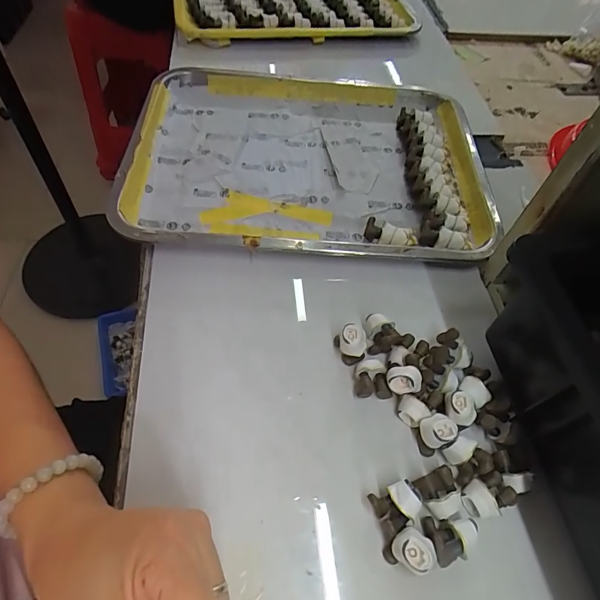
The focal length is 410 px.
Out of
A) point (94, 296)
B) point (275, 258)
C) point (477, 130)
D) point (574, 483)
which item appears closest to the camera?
point (574, 483)

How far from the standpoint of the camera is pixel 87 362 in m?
1.096

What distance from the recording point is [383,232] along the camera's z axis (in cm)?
35.7

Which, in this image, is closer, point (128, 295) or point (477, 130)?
point (477, 130)

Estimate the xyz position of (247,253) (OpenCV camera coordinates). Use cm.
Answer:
(-4.4, -4.0, 34.8)

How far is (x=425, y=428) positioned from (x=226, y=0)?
2.042 feet

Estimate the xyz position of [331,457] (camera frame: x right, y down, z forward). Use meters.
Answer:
(0.021, 0.104, 0.269)

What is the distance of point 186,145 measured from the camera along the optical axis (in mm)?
416

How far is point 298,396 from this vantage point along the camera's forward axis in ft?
0.948

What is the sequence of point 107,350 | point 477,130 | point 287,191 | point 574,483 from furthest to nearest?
point 107,350 → point 477,130 → point 287,191 → point 574,483

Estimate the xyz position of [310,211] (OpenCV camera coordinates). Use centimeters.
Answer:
(0.9, -8.4, 38.6)

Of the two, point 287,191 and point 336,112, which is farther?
point 336,112

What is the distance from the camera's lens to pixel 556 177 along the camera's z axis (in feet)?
0.887

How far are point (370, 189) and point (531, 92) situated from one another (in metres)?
0.348

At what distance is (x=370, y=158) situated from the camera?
43.9 cm

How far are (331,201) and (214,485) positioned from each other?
26.8 centimetres

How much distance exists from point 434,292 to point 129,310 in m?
0.999

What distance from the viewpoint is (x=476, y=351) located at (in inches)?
13.45

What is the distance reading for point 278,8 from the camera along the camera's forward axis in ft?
1.898

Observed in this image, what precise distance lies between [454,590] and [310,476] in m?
0.102

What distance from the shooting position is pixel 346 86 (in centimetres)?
48.9

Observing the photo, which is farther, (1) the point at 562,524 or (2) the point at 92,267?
(2) the point at 92,267

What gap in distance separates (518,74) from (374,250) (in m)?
0.453
